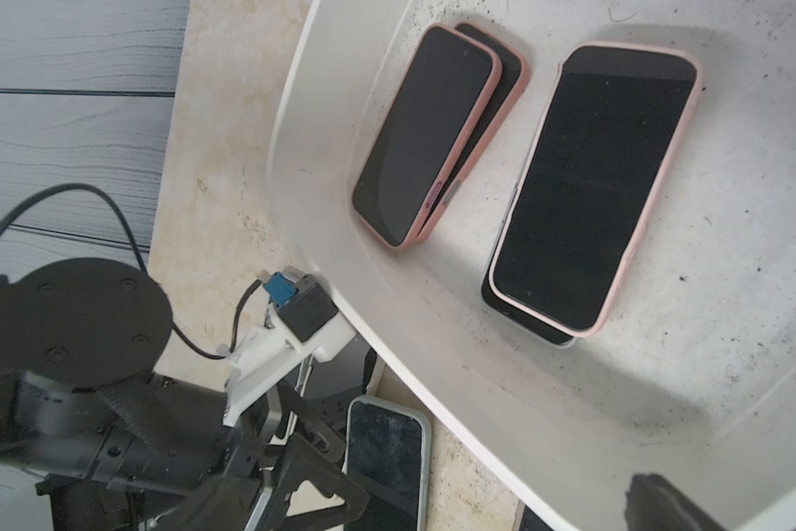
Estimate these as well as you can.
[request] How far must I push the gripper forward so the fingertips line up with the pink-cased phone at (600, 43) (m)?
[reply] 0.203 meters.
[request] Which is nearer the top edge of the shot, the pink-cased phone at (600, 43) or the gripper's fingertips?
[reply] The pink-cased phone at (600, 43).
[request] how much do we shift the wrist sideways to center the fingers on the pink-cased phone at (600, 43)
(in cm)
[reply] 9.4 centimeters to the right.
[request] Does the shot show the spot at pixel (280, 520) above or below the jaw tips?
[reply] Below.
